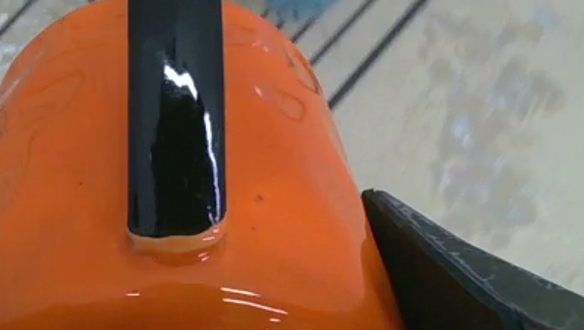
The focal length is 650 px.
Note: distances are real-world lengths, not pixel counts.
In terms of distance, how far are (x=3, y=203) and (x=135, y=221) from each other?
0.028 m

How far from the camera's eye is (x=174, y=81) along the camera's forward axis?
8.8cm

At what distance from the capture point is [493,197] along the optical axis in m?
0.476

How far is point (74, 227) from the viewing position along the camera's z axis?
91mm

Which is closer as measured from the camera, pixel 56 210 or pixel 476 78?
pixel 56 210

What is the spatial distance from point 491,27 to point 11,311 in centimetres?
43.1

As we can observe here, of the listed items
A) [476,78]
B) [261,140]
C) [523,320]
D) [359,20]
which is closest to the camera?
[523,320]

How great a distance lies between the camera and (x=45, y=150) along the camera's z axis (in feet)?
0.338

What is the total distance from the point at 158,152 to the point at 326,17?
13.40 inches

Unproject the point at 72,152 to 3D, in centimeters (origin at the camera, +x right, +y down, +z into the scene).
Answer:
(-3.6, -0.2, 10.1)

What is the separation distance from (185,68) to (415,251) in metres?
0.053

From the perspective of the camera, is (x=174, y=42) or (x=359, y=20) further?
(x=359, y=20)

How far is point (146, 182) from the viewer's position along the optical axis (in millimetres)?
86

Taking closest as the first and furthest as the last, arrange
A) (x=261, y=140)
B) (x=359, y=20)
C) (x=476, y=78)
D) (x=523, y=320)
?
(x=523, y=320) < (x=261, y=140) < (x=359, y=20) < (x=476, y=78)

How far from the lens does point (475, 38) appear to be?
0.457 meters

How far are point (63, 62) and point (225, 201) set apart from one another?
4.9cm

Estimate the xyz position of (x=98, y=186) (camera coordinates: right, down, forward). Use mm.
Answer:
(-29, 3, 96)

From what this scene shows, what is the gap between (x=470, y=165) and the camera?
1.529 ft

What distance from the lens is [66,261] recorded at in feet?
0.285

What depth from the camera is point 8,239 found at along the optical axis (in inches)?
3.64

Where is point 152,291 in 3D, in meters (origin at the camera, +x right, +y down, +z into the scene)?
(-0.018, 0.016, 0.083)

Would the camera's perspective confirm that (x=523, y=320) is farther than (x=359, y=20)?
No
